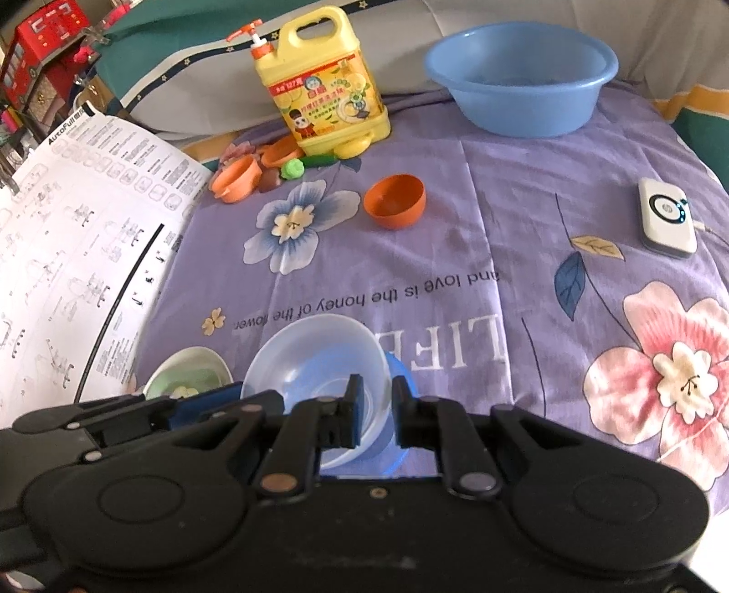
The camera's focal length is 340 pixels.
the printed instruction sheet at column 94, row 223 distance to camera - 0.47 metres
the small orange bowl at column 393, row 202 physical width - 0.07 metres
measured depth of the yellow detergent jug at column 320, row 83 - 0.40 metres
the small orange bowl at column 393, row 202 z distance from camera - 0.37 metres
